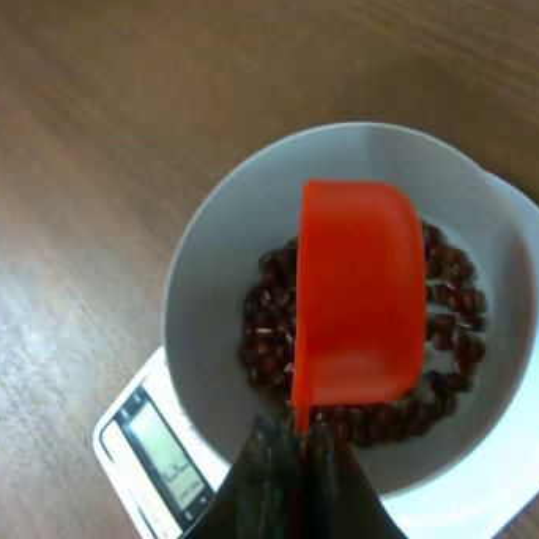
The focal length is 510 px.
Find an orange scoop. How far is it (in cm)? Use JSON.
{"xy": [360, 341], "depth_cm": 9.6}
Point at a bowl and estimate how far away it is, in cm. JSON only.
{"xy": [243, 223], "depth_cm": 19.5}
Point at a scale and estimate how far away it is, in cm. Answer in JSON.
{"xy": [163, 467], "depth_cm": 23.5}
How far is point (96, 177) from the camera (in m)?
0.333
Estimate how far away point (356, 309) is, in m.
0.095
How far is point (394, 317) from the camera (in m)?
0.097
